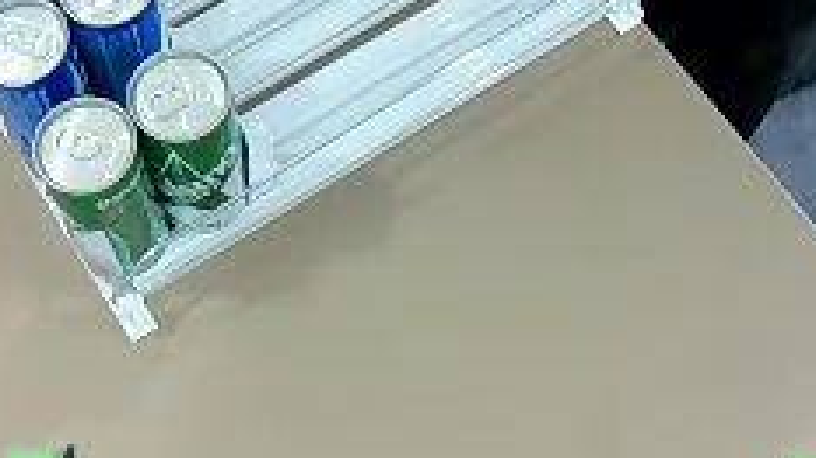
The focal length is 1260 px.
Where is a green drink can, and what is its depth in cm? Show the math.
Pixel: (180, 96)
Opposite edges: (146, 145), (237, 120)
Apparent size = √((237 − 146)² + (145 − 120)²) = 94 px
Physical size ≈ 4.7 cm
Distance = focal length × physical size ÷ apparent size = 1260 × 4.7 ÷ 94 = 63.0 cm
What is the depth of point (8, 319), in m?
0.707
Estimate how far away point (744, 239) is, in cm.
73.9
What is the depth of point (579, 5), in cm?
79.8
